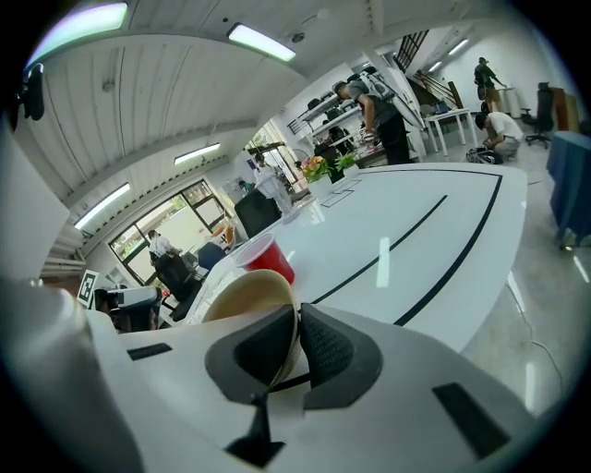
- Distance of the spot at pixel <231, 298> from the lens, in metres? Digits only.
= 0.13
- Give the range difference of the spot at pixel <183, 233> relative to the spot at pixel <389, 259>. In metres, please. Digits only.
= 3.14
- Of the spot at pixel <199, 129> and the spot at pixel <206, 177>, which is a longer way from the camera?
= spot at pixel <206, 177>
